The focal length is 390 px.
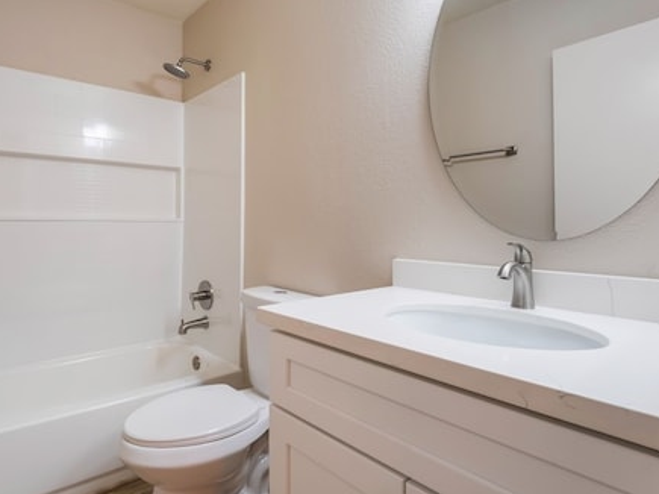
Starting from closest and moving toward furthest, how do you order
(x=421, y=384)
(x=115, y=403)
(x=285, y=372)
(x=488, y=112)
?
(x=421, y=384), (x=285, y=372), (x=488, y=112), (x=115, y=403)

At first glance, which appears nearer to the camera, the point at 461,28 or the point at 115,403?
the point at 461,28

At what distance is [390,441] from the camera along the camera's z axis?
2.19 feet

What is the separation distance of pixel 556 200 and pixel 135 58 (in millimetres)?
2306

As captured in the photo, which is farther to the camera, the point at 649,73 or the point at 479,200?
the point at 479,200

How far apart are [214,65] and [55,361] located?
1.80 m

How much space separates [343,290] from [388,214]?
340 millimetres

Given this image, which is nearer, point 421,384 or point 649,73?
point 421,384

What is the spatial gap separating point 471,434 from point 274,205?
4.26ft

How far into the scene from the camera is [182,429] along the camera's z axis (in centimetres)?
119

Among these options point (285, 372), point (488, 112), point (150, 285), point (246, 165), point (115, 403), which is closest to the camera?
point (285, 372)

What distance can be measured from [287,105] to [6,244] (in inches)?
60.7

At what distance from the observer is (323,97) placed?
1475 millimetres

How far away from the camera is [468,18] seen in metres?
1.10

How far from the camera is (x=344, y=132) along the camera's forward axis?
1.41m

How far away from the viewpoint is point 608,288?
0.90 m

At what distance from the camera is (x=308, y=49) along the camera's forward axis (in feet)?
4.99

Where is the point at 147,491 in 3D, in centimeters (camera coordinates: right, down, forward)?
(-75, 100, 158)

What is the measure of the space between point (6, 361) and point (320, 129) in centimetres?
188

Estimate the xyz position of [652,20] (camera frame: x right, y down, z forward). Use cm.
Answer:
(65, -46, 85)

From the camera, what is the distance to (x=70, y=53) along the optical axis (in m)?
1.92

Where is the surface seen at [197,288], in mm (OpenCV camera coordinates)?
(-785, 242, 2228)

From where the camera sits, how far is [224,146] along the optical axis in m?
2.00
